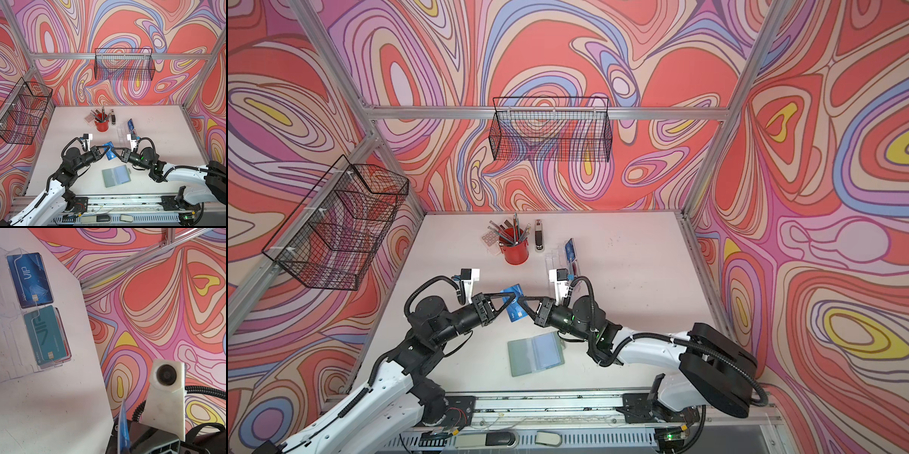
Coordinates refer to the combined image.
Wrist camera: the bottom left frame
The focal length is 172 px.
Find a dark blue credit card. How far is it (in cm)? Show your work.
Location: (31, 280)
Opposite edges: (14, 283), (46, 274)
Size in pixels = sqrt((46 - 14)^2 + (283 - 274)^2) = 33 px
Real size: about 5.7 cm
Depth = focal length * real size / size in pixels = 172 * 5.7 / 33 = 29.7 cm
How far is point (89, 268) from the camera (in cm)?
80.0
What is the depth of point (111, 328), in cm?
84.5
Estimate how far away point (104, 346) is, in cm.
84.9
